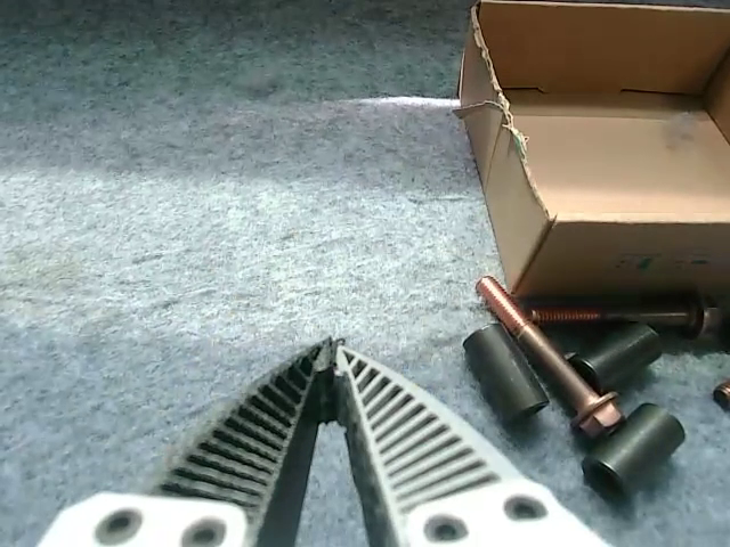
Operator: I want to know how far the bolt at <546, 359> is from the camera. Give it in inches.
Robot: approx. 8 in
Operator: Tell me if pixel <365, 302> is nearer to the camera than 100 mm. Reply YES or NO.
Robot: NO
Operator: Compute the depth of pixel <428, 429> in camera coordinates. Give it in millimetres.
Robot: approx. 97 mm
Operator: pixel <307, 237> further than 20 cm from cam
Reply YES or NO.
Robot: YES
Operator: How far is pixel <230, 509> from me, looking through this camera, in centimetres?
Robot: approx. 7 cm
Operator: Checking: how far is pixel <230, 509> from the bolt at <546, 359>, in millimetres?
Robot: approx. 152 mm
